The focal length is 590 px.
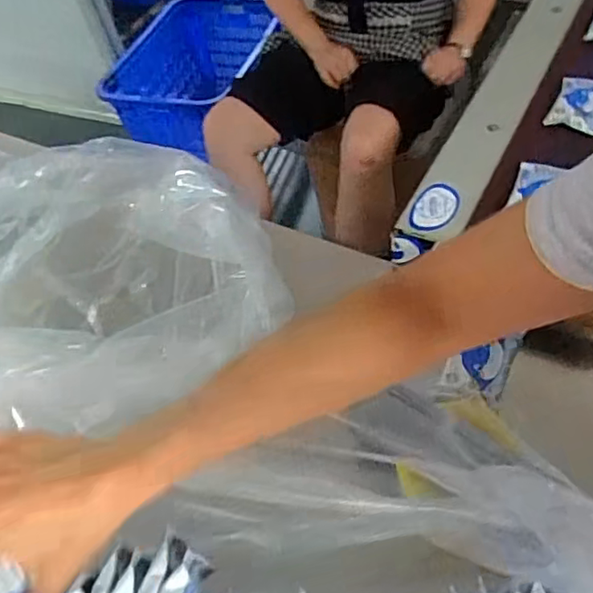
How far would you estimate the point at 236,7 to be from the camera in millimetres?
2260

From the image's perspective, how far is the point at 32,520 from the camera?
1.241 feet

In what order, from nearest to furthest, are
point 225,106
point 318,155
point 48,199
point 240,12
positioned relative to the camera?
point 48,199, point 225,106, point 318,155, point 240,12

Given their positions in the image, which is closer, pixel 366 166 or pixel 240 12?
pixel 366 166

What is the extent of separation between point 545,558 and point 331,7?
4.232 feet

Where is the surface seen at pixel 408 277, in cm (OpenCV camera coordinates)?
(7.1, -1.2, 37.0)

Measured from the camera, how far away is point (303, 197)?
6.186 feet

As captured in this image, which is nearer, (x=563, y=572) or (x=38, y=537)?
(x=38, y=537)

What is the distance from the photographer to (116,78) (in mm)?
2248

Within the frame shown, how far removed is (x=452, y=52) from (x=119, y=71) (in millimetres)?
1456

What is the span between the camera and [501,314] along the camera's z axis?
14.08 inches

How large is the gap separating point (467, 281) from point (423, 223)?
49.1cm

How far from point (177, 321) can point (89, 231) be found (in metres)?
0.360

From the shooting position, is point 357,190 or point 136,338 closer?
point 136,338

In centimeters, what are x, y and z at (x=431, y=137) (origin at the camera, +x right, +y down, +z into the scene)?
(31.5, -37.1, 133.8)

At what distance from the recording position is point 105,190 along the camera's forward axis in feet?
3.459

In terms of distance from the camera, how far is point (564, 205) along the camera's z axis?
288mm

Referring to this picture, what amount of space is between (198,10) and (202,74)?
25.5 cm

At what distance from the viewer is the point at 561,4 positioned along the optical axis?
110.3cm

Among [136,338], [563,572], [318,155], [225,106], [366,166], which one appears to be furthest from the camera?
[318,155]

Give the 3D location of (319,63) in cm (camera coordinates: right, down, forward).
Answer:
(5.1, -52.2, 129.9)

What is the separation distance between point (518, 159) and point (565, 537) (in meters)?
0.588

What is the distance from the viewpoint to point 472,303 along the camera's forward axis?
361mm
